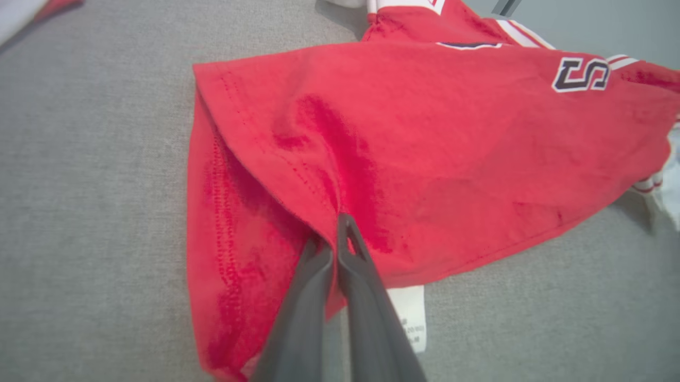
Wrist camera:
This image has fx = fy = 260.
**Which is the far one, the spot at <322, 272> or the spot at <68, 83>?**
The spot at <68, 83>

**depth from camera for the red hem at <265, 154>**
0.119 metres

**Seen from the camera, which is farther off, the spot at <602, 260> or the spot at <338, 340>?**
The spot at <602, 260>

